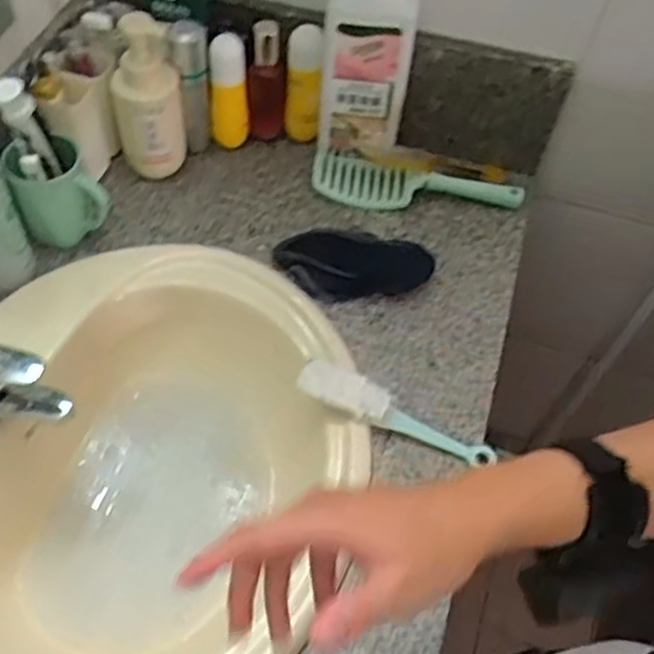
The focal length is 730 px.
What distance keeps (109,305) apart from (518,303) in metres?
0.656

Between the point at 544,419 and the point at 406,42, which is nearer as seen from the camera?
the point at 406,42

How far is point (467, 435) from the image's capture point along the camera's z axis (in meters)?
0.731

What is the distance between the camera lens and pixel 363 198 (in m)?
0.895

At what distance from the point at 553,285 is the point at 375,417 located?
21.06 inches

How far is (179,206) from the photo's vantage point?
2.875ft

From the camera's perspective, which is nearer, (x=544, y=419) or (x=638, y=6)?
(x=638, y=6)

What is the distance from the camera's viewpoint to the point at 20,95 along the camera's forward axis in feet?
2.248

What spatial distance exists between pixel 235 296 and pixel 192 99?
0.245 meters

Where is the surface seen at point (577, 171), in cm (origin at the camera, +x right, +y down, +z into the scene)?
(31.9, -19.9, 96.8)

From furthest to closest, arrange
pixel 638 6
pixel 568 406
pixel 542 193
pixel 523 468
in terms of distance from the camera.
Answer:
pixel 568 406
pixel 542 193
pixel 638 6
pixel 523 468

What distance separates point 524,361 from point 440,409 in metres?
0.541

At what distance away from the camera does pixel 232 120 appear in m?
0.909

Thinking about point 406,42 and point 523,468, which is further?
point 406,42

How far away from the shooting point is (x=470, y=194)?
90.9 centimetres

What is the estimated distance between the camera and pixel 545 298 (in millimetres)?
1150

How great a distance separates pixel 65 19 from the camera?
2.709ft

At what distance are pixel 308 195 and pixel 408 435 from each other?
342 millimetres

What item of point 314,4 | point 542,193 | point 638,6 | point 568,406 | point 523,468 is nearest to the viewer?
point 523,468

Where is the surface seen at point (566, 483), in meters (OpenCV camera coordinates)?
(0.127, 0.084, 0.398)

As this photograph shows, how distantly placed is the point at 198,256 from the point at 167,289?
51 mm

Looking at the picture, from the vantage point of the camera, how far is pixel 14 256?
74.9cm

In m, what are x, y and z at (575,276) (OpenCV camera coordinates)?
(0.365, -0.073, 1.111)
